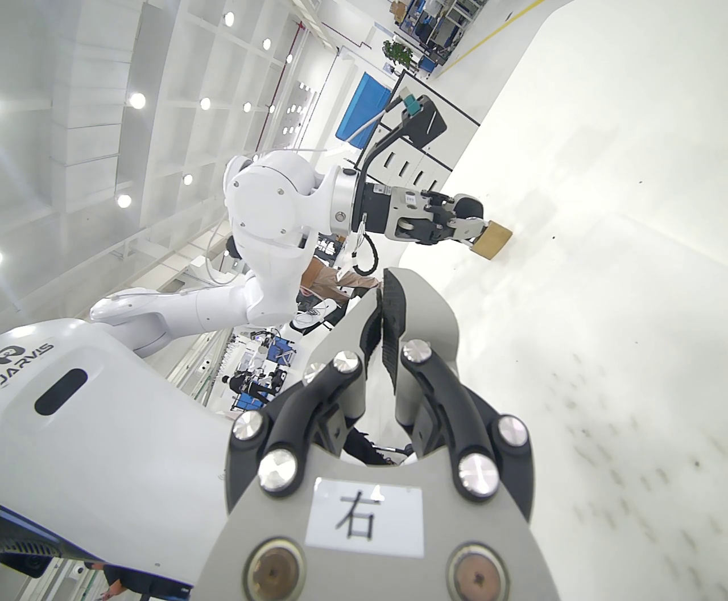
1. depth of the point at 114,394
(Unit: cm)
Roughly 34.3 cm.
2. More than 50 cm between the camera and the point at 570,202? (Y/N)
N
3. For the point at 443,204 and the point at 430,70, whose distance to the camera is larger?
It's the point at 430,70.
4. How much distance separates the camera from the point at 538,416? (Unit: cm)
Approximately 19.5 cm.
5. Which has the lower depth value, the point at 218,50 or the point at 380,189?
Pretty sure it's the point at 380,189.
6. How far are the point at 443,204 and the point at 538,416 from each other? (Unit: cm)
That's roughly 24.1 cm.
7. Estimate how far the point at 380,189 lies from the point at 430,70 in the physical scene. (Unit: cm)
Looks like 647.7 cm.
